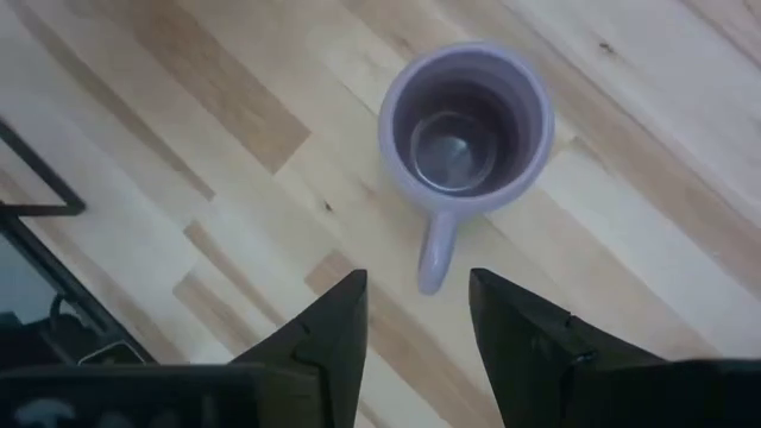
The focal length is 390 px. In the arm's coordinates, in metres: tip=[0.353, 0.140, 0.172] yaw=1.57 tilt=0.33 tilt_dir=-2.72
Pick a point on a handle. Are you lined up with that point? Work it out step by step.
Handle: at (434, 251)
Going straight down, the gripper lands at: (427, 242)
Gap right in the image: about 0.004 m
Gap up in the image: about -0.005 m
Image right, in the arm's axes = (cos(yaw), sin(yaw)) = (cos(1.57), sin(1.57)) = (0.001, 1.000)
Image up, in the arm's axes = (-sin(yaw), cos(yaw)) = (-1.000, 0.001)
Move = gap right * image right + gap up * image up = 0.004 * (0.001, 1.000) + (-0.005) * (-1.000, 0.001) = (0.005, 0.004) m
Goal = tip + move = (0.353, 0.140) + (0.005, 0.004) = (0.358, 0.144) m
Length of the move = sqrt(0.005^2 + 0.004^2) = 0.006 m
Lined up (within 0.02 m)? 0.006 < 0.02, so yes
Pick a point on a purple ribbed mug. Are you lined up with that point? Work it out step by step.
Purple ribbed mug: at (467, 128)
Going straight down, the gripper lands at: (427, 242)
Gap right in the image: about 0.027 m
Gap up in the image: about 0.072 m
Image right, in the arm's axes = (cos(yaw), sin(yaw)) = (cos(1.57), sin(1.57)) = (0.001, 1.000)
Image up, in the arm's axes = (-sin(yaw), cos(yaw)) = (-1.000, 0.001)
Move = gap right * image right + gap up * image up = 0.027 * (0.001, 1.000) + 0.072 * (-1.000, 0.001) = (-0.072, 0.027) m
Goal = tip + move = (0.353, 0.140) + (-0.072, 0.027) = (0.281, 0.167) m
Length of the move = sqrt((-0.072)^2 + 0.027^2) = 0.077 m
Lined up (within 0.02 m)? 0.077 >= 0.02, so no
